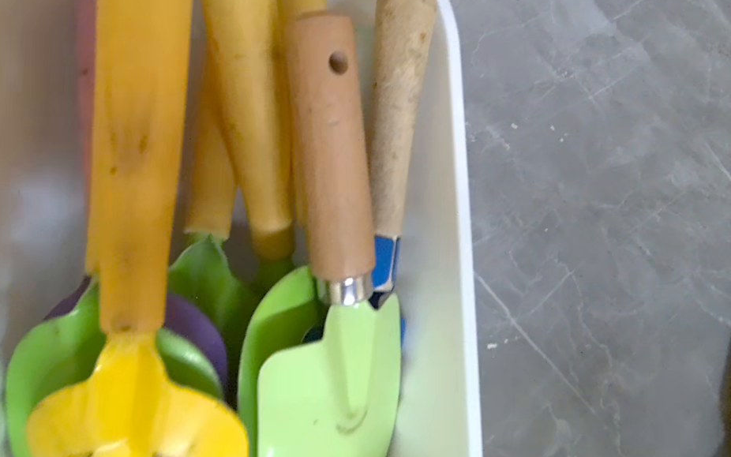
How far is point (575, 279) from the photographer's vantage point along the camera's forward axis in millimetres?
316

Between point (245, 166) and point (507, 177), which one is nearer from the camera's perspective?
point (245, 166)

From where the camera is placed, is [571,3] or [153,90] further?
[571,3]

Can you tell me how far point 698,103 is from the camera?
384mm

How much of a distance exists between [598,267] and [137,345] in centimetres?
26.9

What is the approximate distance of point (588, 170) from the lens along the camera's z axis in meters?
0.328

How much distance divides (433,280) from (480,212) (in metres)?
0.090

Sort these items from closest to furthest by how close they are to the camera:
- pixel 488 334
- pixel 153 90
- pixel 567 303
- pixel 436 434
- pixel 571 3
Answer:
pixel 153 90
pixel 436 434
pixel 488 334
pixel 567 303
pixel 571 3

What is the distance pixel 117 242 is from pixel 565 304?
9.89 inches

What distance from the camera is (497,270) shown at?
11.41 inches

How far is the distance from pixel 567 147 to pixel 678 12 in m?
0.155

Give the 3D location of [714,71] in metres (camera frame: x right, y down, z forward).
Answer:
(0.251, -0.108, 0.397)

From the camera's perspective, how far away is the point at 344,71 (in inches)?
6.42

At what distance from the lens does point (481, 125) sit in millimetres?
293

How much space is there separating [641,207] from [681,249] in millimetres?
43

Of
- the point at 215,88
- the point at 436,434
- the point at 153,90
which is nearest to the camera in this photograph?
the point at 153,90

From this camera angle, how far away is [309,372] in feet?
0.568

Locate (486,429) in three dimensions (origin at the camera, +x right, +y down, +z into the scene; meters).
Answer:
(0.060, 0.094, 0.279)

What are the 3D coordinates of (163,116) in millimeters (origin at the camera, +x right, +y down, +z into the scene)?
(-55, -28, 136)

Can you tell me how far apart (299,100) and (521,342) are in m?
0.191

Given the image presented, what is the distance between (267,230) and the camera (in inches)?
7.70

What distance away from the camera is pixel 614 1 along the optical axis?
0.353 meters
